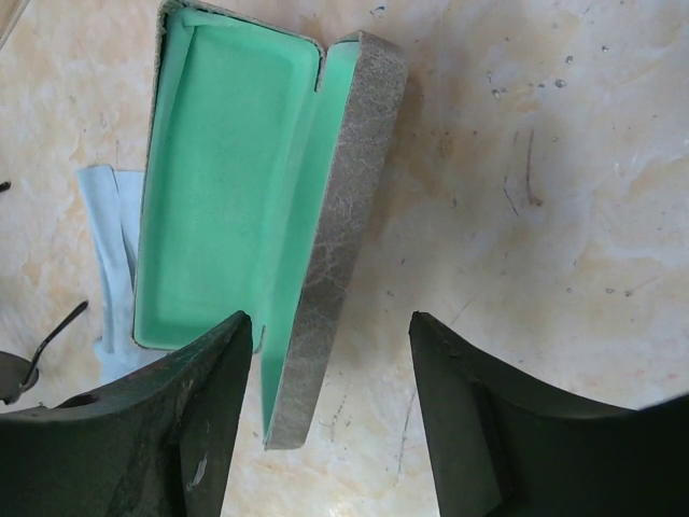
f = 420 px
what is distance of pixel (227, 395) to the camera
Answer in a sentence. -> It's roughly 11.3 centimetres from the lens.
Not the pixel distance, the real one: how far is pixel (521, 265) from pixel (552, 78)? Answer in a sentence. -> My estimate is 6.7 centimetres.
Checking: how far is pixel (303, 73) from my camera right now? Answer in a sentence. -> I'd estimate 18.3 centimetres.
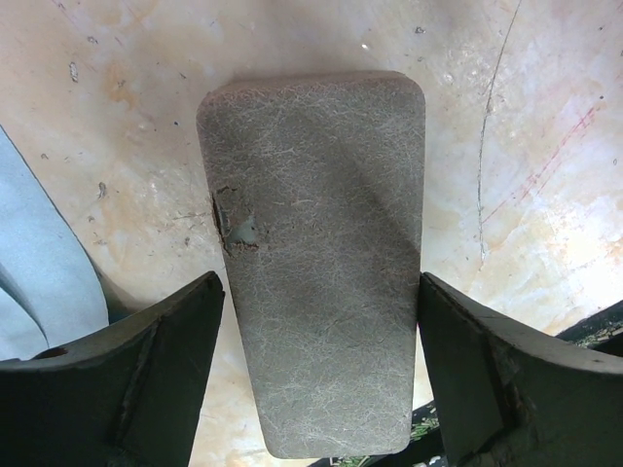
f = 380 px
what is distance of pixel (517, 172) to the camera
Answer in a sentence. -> It's roughly 14.8 centimetres from the lens.
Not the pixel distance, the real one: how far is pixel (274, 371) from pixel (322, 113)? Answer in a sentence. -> My estimate is 9.6 centimetres.
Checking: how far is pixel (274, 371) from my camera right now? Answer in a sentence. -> I'd estimate 14.4 centimetres.
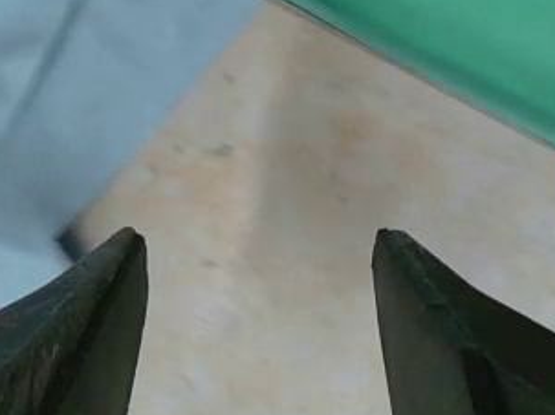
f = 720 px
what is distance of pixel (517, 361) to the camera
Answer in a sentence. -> It's roughly 8.2 centimetres from the lens.
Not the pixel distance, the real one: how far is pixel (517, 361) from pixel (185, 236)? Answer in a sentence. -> My estimate is 16.4 centimetres.
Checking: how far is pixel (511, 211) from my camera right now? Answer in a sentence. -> I'd estimate 22.0 centimetres.
